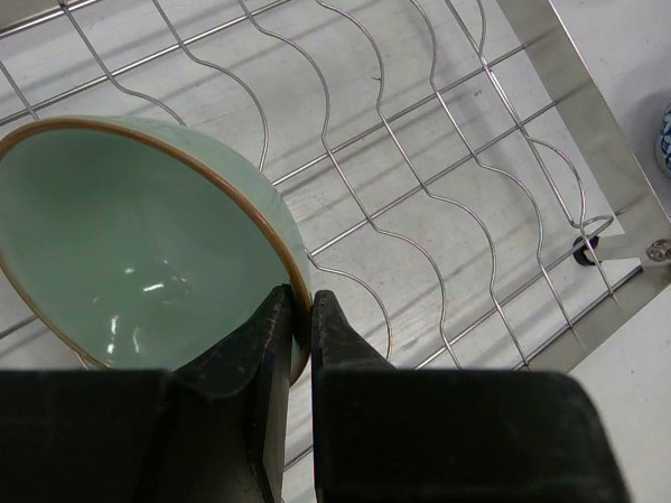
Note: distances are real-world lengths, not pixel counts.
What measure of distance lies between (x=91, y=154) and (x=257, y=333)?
10.0cm

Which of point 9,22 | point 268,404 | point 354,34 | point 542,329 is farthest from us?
point 542,329

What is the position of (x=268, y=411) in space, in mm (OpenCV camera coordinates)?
(-12, 28, 75)

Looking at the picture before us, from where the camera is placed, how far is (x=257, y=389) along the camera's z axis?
70mm

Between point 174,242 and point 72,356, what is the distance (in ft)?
0.35

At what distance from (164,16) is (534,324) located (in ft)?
1.03

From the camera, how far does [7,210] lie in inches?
6.00

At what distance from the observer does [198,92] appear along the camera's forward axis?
0.26m

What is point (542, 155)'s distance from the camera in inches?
12.90

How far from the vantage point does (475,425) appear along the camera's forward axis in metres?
0.03

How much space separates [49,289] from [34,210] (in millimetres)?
33

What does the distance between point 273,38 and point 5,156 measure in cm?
18.5

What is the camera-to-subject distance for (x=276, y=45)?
0.28m

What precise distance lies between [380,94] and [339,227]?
94 millimetres

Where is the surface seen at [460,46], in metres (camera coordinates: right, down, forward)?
(0.090, -0.147, 0.315)

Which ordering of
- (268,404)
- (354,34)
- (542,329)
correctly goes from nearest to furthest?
(268,404)
(354,34)
(542,329)

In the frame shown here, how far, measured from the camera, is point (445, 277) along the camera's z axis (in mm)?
297

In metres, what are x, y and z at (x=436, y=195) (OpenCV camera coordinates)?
(0.068, -0.038, 0.299)

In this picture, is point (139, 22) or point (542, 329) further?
point (542, 329)

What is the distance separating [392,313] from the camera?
285mm

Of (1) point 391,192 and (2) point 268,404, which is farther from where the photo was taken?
(1) point 391,192

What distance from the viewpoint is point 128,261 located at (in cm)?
18.1

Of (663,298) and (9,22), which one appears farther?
(663,298)
